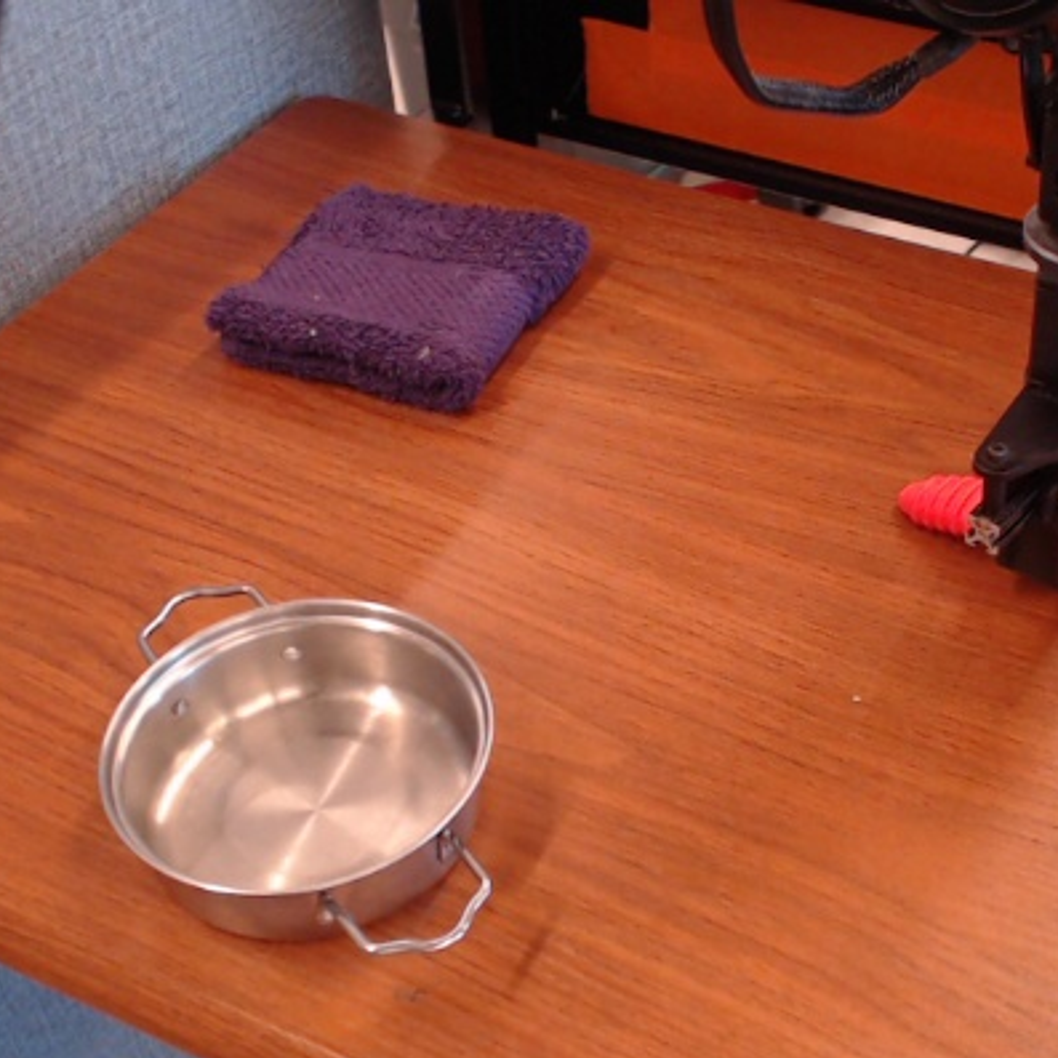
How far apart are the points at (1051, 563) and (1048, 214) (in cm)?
10.5
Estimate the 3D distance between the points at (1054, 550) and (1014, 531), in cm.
3.7
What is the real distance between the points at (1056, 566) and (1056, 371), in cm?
6.2
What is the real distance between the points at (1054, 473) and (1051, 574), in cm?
4.4
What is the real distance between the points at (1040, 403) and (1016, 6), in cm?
14.0
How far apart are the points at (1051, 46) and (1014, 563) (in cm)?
14.5
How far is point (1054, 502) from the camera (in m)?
0.439
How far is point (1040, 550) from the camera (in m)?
0.465
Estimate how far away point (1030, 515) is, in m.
0.434
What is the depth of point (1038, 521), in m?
0.447
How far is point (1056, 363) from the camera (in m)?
0.428
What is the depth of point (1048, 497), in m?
0.439
